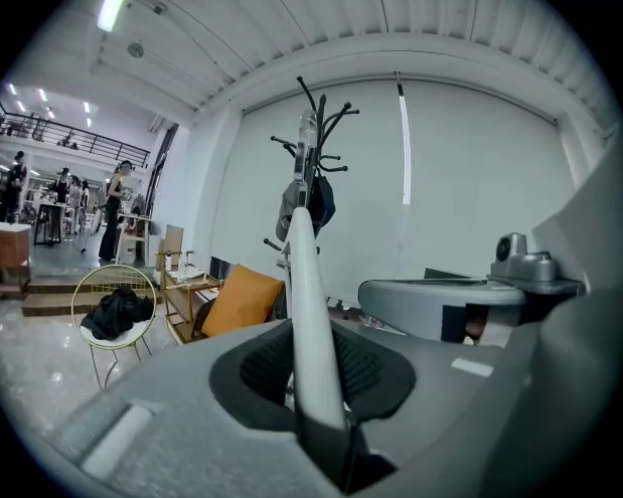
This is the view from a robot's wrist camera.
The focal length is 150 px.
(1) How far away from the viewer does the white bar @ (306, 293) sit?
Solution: Maybe 9.4 centimetres.
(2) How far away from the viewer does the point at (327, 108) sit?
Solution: Maybe 102.8 centimetres.
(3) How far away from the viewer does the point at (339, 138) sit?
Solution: Maybe 97.4 centimetres.
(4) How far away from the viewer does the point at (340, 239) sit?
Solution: Maybe 94.8 centimetres.
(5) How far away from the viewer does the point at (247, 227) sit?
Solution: Maybe 128.1 centimetres.
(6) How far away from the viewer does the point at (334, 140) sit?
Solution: Maybe 99.0 centimetres.
